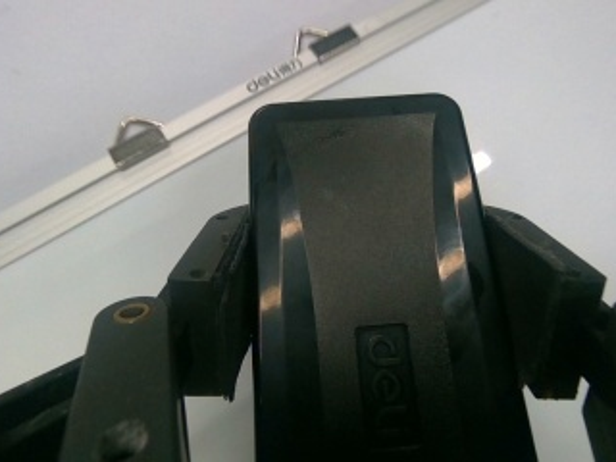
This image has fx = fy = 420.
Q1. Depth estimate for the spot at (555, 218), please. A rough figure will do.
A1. ~14cm.

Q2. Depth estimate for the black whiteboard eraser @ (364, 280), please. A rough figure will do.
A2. ~7cm.

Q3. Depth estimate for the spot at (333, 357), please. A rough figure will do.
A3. ~7cm.

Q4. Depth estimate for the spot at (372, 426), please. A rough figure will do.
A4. ~7cm.

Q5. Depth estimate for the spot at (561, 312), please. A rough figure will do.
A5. ~6cm.

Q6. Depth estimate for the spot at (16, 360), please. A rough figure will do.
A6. ~12cm.

